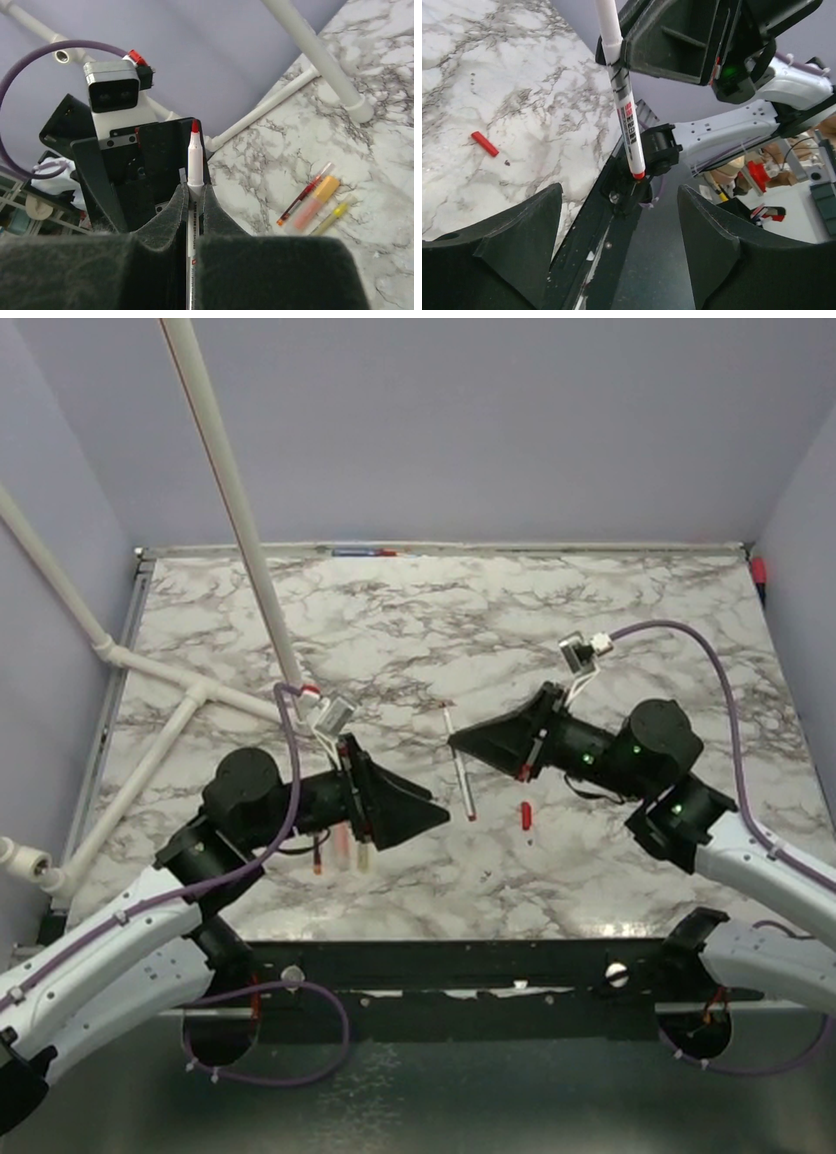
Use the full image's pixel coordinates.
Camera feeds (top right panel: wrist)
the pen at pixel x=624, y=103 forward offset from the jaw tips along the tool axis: 2.6 centimeters
